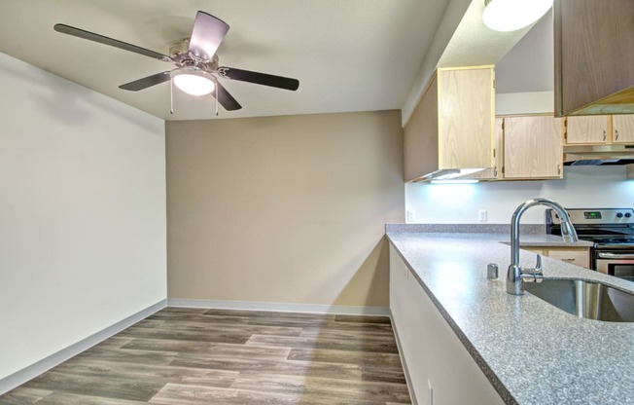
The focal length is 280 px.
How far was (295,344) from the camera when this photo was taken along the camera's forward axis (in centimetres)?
268

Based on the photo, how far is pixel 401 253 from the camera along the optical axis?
2068 mm

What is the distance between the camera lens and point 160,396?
1.99 metres

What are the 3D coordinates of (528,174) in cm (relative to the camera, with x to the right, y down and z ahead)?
(202, -26, 271)

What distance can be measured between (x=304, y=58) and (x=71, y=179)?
2299 millimetres

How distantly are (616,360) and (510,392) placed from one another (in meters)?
0.33

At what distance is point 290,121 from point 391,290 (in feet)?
7.56

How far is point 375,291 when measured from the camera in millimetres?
3381

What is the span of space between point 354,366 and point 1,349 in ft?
8.46

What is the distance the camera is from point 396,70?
2.33 m

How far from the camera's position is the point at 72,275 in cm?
250

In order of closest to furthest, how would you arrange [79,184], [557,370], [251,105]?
[557,370] → [79,184] → [251,105]

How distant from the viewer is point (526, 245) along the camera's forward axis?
2461 mm

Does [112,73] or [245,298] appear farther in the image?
[245,298]

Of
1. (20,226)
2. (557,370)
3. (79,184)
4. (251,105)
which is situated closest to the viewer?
(557,370)

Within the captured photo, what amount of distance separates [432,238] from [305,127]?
192 cm

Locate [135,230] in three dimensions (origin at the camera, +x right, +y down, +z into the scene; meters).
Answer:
(-2.05, 0.31, 3.21)

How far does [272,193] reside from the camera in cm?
352

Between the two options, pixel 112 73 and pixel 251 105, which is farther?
pixel 251 105

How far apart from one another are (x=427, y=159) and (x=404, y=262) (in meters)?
0.81

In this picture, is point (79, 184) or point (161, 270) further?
point (161, 270)

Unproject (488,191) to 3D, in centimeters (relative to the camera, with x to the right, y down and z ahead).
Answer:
(187, -12, 309)

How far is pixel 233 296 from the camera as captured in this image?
141 inches
